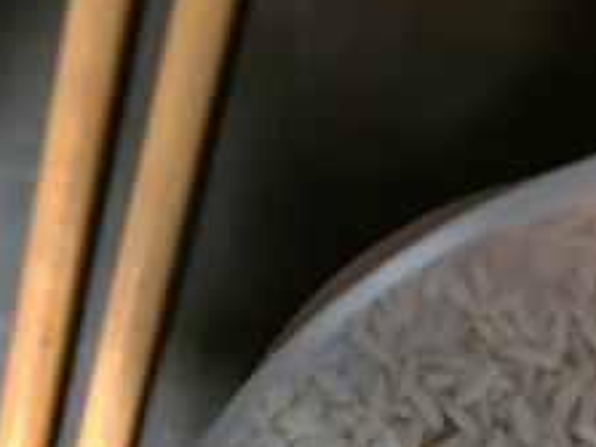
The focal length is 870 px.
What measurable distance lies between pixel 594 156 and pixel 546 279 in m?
0.018

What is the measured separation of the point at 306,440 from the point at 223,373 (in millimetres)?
16

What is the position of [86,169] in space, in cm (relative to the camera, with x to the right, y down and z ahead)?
(-2.8, -0.7, 11.1)

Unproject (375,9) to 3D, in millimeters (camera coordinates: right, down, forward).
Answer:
(9, -27, 115)

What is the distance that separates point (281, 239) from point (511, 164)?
3.2cm

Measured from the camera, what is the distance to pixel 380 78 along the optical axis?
4.58 inches

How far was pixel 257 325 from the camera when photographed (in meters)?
0.121

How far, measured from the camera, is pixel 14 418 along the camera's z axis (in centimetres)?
11.7

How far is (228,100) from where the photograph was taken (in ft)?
0.375

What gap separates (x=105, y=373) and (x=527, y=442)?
57mm

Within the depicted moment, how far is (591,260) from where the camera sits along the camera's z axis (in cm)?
11.6

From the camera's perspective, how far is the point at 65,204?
0.112 m

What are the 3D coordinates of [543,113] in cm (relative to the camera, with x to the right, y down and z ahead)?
(3.1, -1.4, 11.9)

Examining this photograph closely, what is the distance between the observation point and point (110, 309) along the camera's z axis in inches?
4.58

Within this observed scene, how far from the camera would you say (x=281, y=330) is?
121 mm

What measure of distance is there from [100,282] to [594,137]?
6.8cm

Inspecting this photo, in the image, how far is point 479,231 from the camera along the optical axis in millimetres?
111

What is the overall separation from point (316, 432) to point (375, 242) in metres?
0.026
